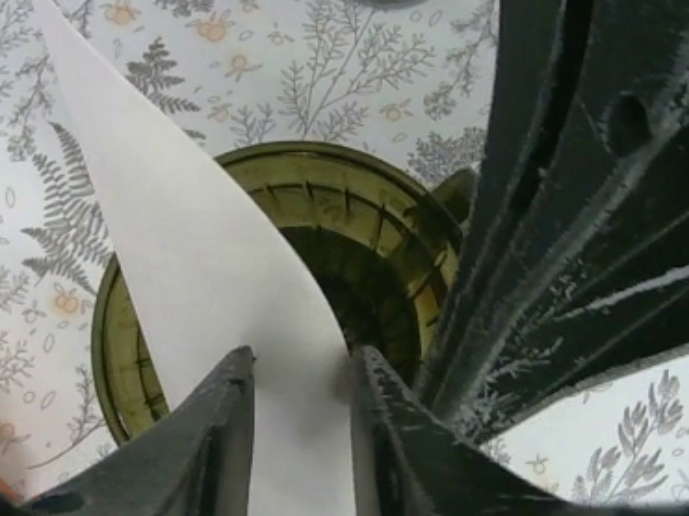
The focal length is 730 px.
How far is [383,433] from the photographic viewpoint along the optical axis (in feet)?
0.33

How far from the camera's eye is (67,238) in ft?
1.36

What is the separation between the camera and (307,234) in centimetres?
22.4

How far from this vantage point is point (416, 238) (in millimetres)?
205

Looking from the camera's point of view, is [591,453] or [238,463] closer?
[238,463]

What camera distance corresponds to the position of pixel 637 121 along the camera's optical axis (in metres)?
0.11

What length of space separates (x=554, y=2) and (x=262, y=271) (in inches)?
2.93

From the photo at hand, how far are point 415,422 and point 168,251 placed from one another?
0.07m

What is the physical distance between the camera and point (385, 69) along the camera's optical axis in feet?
1.40

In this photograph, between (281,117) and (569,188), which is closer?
(569,188)

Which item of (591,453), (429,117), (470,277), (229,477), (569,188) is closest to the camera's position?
(229,477)

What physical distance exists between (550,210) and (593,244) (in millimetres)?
11

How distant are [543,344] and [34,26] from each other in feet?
1.34

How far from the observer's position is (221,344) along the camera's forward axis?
157 mm

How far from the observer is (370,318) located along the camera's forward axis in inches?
9.14

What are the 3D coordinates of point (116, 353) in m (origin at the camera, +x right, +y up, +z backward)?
(-0.062, -0.026, -0.195)

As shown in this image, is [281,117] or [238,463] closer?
[238,463]

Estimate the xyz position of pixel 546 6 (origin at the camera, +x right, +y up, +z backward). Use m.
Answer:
(0.032, 0.040, -0.118)

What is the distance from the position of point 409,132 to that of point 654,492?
0.23m

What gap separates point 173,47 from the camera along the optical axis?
434 mm

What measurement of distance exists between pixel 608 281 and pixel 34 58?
40.3 cm

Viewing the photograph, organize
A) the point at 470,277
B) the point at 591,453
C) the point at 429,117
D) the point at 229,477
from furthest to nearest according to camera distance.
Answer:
the point at 429,117 → the point at 591,453 → the point at 470,277 → the point at 229,477

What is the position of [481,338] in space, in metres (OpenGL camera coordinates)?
(0.026, -0.015, -0.139)
